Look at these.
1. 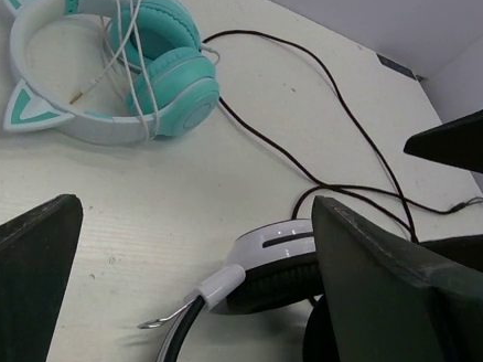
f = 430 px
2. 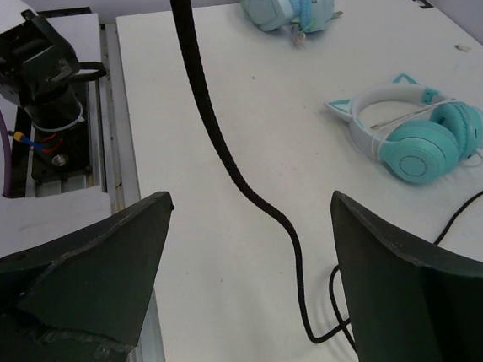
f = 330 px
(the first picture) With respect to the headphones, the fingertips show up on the right side of the frame.
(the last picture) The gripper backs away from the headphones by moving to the left.
